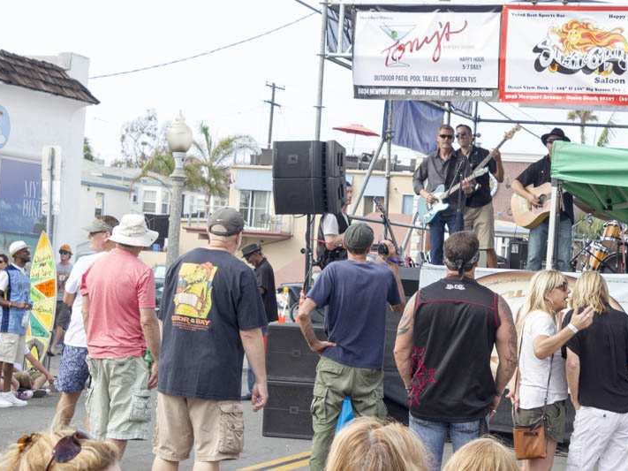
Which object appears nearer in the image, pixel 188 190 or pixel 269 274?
pixel 269 274

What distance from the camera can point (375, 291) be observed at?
6.34 metres

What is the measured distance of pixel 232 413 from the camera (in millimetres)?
5617

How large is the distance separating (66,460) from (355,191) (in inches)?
1682

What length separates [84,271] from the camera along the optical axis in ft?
23.4

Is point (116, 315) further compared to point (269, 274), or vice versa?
point (269, 274)

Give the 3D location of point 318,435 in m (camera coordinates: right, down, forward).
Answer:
(0.03, 1.34, 6.38)

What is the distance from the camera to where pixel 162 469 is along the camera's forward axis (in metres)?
5.73

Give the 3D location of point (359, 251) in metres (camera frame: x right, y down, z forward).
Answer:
(0.31, 0.11, 6.43)

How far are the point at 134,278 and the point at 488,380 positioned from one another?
245 centimetres

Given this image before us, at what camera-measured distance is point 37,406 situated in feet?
34.3

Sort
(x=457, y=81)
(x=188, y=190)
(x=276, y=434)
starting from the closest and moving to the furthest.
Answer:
1. (x=276, y=434)
2. (x=457, y=81)
3. (x=188, y=190)

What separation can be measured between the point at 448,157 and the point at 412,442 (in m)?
8.55

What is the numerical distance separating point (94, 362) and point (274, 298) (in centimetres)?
482

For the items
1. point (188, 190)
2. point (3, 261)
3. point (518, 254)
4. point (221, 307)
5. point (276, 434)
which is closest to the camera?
point (221, 307)

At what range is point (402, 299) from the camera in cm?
651

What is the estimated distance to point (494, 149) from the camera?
10876mm

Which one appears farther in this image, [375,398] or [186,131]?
[186,131]

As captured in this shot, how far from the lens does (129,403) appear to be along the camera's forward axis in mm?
6460

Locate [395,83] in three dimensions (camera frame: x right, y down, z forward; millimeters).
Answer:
(896, -1674, 10493)

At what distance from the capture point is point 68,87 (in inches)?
678

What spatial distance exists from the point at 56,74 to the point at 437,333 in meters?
13.5

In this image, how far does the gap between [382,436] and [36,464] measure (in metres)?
1.00
